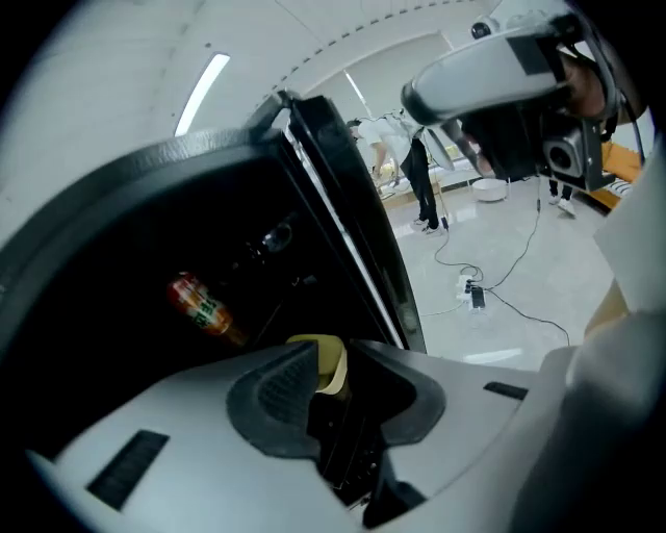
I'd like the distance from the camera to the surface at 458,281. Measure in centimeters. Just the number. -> 111.5
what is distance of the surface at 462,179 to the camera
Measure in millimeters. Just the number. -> 2088
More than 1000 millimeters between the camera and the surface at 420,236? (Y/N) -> Y
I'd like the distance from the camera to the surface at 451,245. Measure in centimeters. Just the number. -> 145.3
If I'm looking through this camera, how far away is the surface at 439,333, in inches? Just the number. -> 35.7
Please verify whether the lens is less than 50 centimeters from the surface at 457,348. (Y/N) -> N
